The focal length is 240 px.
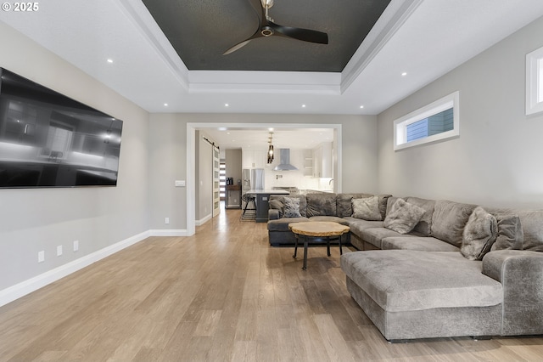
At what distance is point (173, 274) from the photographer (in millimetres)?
3125

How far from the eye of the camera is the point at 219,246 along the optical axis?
4.41 meters

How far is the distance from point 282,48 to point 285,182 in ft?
23.9

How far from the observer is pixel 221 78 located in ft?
13.6

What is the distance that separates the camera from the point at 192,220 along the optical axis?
5.32 m

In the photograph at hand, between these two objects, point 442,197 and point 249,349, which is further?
point 442,197

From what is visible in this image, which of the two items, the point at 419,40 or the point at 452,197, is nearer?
the point at 419,40

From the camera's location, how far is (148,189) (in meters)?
5.25

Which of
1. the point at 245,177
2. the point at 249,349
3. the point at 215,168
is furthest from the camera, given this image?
the point at 245,177

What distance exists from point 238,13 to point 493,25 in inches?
105

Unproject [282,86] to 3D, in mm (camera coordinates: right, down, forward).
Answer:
(186, -1656, 4117)

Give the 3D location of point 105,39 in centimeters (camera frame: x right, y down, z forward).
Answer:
(-180, -153, 255)

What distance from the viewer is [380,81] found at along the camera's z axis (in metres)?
3.64

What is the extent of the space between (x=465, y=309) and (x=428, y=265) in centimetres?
36

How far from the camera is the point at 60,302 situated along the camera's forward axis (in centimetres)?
238

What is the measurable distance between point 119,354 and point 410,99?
5.20m

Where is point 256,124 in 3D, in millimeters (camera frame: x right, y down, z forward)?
(-334, -1270, 5297)

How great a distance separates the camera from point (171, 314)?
216cm

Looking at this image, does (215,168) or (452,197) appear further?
(215,168)

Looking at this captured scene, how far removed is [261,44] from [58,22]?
2.24 metres

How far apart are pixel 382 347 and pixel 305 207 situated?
340cm

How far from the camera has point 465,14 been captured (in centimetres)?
220

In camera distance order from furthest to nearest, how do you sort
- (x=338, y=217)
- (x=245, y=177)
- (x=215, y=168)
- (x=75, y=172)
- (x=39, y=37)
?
(x=245, y=177)
(x=215, y=168)
(x=338, y=217)
(x=75, y=172)
(x=39, y=37)
